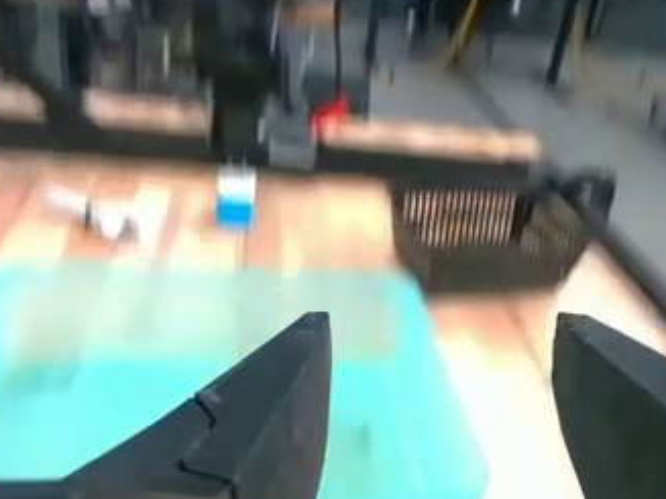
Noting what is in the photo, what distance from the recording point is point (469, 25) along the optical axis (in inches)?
166.44

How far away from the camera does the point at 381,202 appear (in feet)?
2.233

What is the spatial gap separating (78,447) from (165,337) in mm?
91

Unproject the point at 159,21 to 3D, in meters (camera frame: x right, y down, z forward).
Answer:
(-0.106, -0.142, 0.419)

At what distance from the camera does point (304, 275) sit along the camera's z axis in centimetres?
43.1

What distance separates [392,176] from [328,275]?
1.003 ft

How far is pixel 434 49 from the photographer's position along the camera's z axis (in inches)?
169.53

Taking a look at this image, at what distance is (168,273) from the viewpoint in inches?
16.54

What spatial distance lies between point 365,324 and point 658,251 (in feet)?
7.942

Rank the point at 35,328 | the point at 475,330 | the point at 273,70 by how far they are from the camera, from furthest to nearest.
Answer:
the point at 273,70 > the point at 475,330 > the point at 35,328

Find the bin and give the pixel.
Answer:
[151, 404]

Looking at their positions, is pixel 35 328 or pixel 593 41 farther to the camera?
pixel 593 41

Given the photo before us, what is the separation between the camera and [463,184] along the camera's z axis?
676mm

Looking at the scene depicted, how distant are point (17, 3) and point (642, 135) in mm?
3352

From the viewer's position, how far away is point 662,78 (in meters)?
4.399

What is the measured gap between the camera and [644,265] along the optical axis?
1.960 feet

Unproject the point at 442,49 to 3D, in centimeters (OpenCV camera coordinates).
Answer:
(73.0, -131.4, 430.2)

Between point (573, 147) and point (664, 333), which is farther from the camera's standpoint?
point (573, 147)
